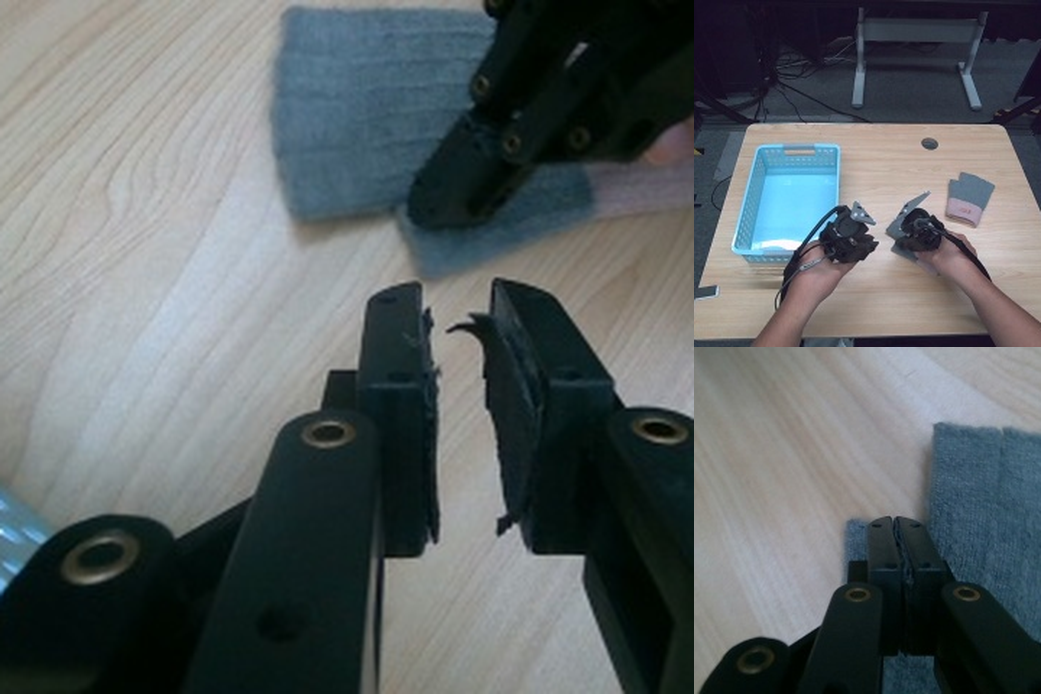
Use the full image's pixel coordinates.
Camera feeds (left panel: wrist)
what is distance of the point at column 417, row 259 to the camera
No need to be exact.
It's about 8 in away.
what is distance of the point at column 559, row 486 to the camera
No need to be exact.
It's about 3 in away.
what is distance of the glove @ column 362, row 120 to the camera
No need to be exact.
It's about 9 in away.
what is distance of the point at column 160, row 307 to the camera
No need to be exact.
It's about 8 in away.
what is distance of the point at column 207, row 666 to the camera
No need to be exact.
It's about 2 in away.
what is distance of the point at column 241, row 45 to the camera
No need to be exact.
It's about 10 in away.
